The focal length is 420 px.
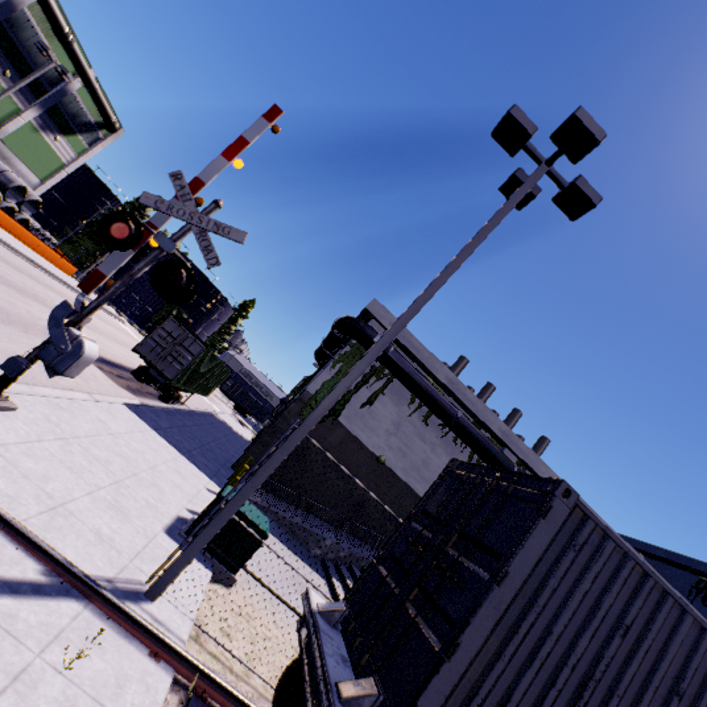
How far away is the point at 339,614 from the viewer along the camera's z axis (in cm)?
506

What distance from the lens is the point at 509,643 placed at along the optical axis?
3.46m

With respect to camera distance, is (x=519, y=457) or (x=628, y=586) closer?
(x=628, y=586)

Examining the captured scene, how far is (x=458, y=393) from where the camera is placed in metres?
21.6

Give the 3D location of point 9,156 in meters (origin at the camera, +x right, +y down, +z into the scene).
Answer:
(-30.71, -17.65, 40.68)

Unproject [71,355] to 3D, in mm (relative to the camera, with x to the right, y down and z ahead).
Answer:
(-4691, 53, 7410)

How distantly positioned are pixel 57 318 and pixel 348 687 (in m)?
7.09

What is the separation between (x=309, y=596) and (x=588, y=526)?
3.55 meters

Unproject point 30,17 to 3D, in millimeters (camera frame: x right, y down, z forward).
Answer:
(-23662, -24749, 33668)

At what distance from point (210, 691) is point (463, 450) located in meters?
19.0

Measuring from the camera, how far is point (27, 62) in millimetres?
35792

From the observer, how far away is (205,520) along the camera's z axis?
20.6 ft

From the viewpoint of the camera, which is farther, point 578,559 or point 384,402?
point 384,402

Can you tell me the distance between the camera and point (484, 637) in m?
3.38

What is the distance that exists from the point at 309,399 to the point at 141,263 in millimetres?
13171

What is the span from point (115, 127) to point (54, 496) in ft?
163

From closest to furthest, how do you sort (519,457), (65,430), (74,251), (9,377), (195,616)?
(195,616), (9,377), (65,430), (519,457), (74,251)

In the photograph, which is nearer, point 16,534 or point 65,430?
point 16,534

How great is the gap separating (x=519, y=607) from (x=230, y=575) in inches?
259

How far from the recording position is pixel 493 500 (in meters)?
4.51

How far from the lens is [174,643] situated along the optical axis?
500cm

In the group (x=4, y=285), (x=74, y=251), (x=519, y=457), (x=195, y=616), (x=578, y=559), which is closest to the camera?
(x=578, y=559)

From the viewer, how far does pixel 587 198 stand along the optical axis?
7.83m
